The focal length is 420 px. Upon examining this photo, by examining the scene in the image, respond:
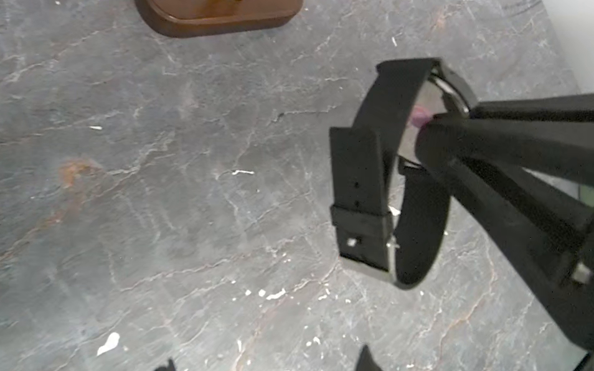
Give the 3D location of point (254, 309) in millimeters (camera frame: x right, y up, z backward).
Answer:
(-26, -68, -253)

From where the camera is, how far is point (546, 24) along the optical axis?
0.574 metres

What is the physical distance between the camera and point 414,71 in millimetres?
148

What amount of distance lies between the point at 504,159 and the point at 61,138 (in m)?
0.202

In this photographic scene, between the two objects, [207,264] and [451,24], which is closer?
[207,264]

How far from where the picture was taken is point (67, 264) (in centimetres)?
20.1

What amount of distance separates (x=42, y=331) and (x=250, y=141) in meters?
0.150

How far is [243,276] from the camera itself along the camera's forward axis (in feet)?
0.830

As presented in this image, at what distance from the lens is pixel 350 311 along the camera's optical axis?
0.292 m

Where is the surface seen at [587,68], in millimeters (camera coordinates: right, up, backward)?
(412, 159, -620)

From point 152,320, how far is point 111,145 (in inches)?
3.57

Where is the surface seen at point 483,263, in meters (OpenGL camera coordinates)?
(0.159, -0.061, -0.384)

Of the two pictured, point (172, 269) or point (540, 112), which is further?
point (172, 269)

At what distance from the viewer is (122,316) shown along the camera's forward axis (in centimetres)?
21.1

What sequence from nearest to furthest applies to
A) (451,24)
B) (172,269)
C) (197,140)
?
(172,269) < (197,140) < (451,24)

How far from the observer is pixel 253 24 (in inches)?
11.18

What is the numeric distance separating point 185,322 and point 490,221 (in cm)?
15.9

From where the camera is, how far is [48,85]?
21.0cm

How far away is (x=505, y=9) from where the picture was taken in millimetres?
520

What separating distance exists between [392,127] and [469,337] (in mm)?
270

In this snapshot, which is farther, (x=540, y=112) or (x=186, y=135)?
(x=186, y=135)

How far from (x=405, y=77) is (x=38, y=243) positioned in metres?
0.180

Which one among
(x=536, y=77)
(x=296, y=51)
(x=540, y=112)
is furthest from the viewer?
(x=536, y=77)
